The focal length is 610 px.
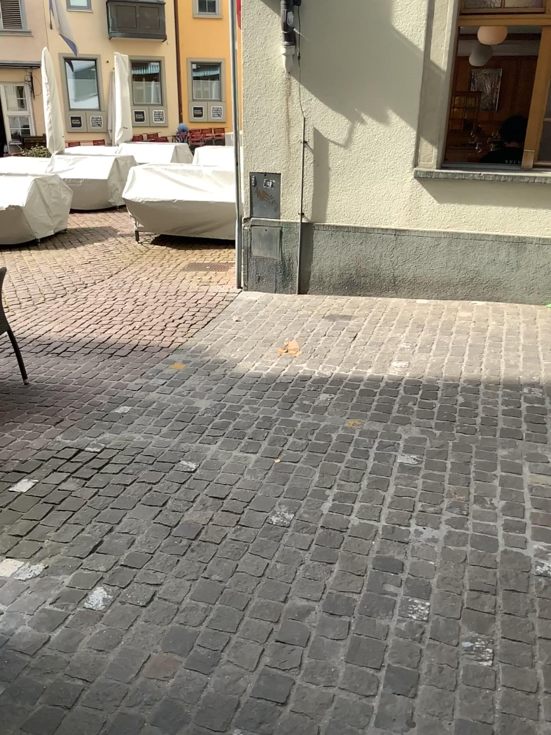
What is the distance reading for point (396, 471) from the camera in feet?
9.64

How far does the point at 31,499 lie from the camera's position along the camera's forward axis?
277 centimetres

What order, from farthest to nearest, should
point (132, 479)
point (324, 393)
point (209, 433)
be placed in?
1. point (324, 393)
2. point (209, 433)
3. point (132, 479)

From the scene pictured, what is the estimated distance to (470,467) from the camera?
9.64 ft

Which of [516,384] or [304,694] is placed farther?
[516,384]

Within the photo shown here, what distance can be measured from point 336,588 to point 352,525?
0.40 m

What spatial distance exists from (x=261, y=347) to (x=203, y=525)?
2.18m

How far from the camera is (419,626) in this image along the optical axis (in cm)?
200

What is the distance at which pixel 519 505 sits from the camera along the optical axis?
2627 mm

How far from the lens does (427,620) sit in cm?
202

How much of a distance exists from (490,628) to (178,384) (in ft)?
8.32

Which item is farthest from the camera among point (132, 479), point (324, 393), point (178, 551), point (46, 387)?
point (46, 387)

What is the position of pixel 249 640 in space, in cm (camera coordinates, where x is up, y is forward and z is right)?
(-89, 194, -8)

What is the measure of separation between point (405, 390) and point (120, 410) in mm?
1754

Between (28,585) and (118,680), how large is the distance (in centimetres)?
59

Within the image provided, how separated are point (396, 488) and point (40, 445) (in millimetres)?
1904

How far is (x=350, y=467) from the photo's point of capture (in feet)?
9.77

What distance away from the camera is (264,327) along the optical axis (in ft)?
16.4

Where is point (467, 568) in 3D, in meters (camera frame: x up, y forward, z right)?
(-0.77, 2.26, 0.72)

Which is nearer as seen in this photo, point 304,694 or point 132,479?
point 304,694

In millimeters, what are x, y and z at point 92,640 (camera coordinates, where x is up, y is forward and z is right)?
(-887, 1925, -577)

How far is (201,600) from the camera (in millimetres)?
2107

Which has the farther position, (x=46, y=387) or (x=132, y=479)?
(x=46, y=387)
